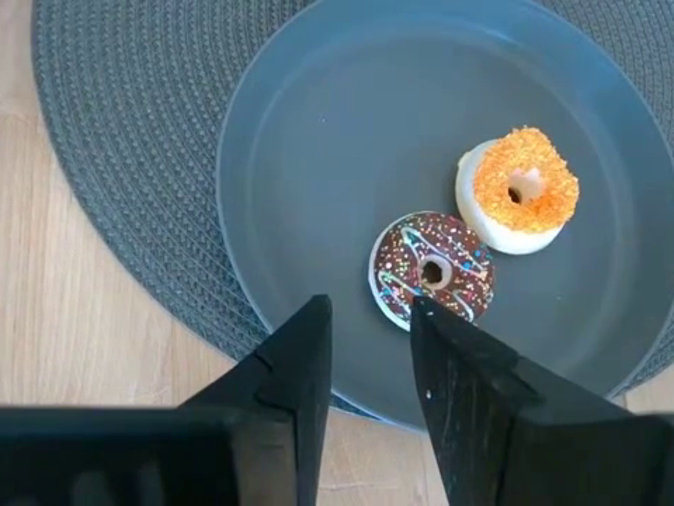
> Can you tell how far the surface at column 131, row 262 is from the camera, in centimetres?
It's roughly 17.5 centimetres from the lens.
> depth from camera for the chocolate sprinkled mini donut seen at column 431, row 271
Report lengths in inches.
Estimated at 7.0 inches.
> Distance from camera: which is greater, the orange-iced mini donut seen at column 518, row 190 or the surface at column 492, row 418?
The orange-iced mini donut seen at column 518, row 190, it's more distant.
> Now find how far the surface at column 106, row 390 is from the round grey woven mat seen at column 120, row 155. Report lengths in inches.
Close to 3.7 inches.
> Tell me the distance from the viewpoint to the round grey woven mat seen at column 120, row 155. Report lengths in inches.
About 7.3 inches from the camera.
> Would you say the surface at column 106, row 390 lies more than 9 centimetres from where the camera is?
Yep
